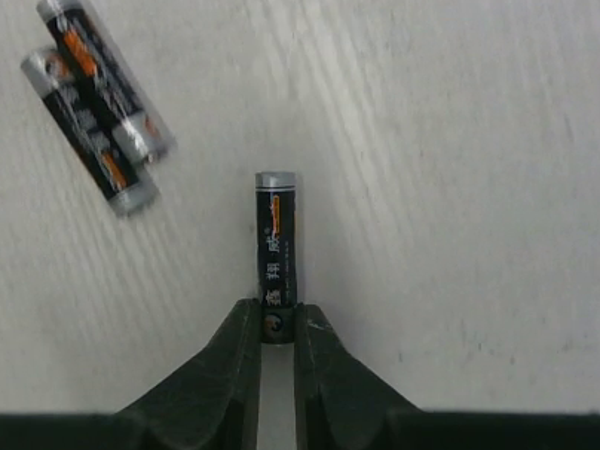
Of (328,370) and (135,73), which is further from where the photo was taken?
(135,73)

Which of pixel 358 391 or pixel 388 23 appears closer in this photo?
pixel 358 391

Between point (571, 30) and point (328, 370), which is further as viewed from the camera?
point (571, 30)

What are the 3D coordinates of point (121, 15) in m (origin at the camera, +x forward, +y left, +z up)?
(0.140, 0.043, 0.050)

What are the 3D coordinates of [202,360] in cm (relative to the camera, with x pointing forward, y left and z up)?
(10.2, 1.7, -2.4)

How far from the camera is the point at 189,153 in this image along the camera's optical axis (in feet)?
0.475

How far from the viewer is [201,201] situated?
0.146 m

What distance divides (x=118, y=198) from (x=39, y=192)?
0.074 feet

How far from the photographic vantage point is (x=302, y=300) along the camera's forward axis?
15.0cm

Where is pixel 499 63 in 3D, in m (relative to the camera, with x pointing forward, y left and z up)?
(0.145, -0.049, 0.040)

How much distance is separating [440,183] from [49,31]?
10.0 cm

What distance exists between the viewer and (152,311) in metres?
0.149

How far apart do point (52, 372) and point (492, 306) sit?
116 millimetres

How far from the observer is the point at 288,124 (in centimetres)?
14.5

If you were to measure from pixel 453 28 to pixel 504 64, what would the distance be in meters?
0.015

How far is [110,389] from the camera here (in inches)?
5.95

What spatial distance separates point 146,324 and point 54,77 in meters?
0.064

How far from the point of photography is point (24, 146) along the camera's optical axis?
0.469ft

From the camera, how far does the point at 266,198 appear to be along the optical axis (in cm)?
13.8

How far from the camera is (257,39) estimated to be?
0.467 feet

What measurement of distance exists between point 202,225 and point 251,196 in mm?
14
